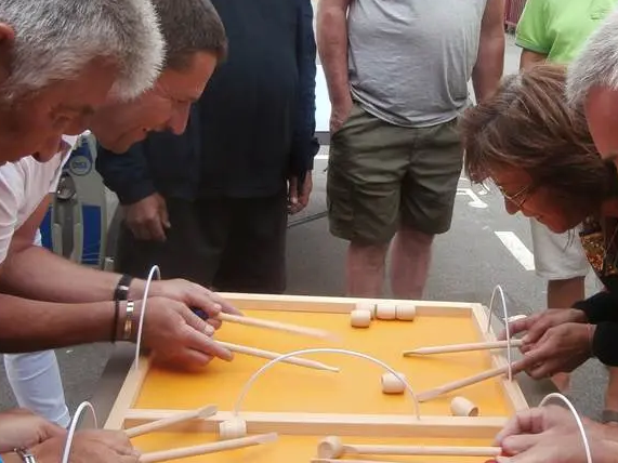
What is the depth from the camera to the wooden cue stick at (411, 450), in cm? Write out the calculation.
Edges: (341, 449), (500, 451)
Physical size across the line of sight ≈ 25.6 cm
Size in the image = √((500 − 341)² + (451 − 449)²) = 159 px
Focal length ≈ 810 px
Depth = focal length × physical size / size in the image = 810 × 25.6 / 159 = 130.4 cm
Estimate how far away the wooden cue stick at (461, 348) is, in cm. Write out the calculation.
Edges: (402, 353), (521, 342)
Physical size across the line of sight ≈ 25.0 cm
Size in the image = √((521 − 402)² + (353 − 342)²) = 120 px
Depth = focal length × physical size / size in the image = 810 × 25.0 / 120 = 168.8 cm
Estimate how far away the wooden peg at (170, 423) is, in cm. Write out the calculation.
Edges: (125, 434), (217, 408)
Physical size across the line of sight ≈ 15.8 cm
Size in the image = √((217 − 125)² + (434 − 408)²) = 96 px
Depth = focal length × physical size / size in the image = 810 × 15.8 / 96 = 133.3 cm
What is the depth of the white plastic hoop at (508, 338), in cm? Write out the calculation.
Edges: (496, 284), (506, 378)
Physical size across the line of sight ≈ 19.7 cm
Size in the image = √((506 − 496)² + (378 − 284)²) = 95 px
Depth = focal length × physical size / size in the image = 810 × 19.7 / 95 = 168.0 cm
